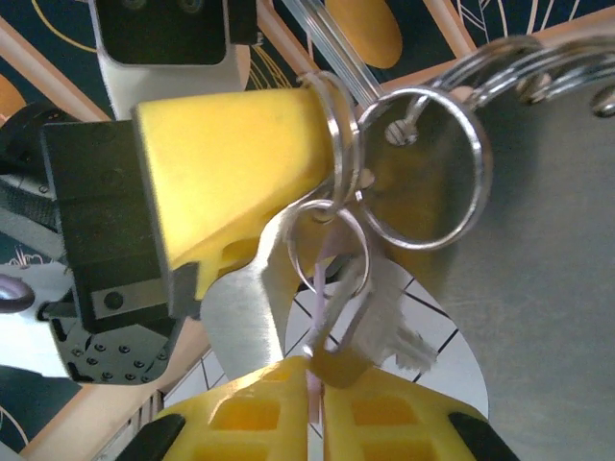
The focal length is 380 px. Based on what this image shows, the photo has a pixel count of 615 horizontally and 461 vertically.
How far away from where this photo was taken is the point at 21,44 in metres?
0.576

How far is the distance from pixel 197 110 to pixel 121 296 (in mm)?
87

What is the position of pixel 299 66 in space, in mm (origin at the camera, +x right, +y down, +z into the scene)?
(-15, -326, 734)

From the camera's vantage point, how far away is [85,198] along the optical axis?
0.118 meters

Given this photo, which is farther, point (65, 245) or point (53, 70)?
point (53, 70)

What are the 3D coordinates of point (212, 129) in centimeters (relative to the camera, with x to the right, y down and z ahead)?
(-1.6, -1.8, 6.5)

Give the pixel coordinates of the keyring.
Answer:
(348, 130)

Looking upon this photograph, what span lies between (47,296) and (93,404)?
2.002 ft

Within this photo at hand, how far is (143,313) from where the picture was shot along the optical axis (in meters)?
0.133

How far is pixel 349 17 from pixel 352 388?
729 millimetres

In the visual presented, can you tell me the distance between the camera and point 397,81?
713 mm

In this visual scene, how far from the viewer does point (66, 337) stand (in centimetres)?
21.7

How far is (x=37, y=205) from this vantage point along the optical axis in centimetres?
17.9

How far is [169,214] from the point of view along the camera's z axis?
0.224 ft

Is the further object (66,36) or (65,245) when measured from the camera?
(66,36)

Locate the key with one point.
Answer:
(242, 317)

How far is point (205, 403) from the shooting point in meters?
0.068

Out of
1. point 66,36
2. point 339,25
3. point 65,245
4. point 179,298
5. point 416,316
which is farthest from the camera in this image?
point 339,25

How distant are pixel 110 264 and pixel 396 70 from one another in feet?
2.239
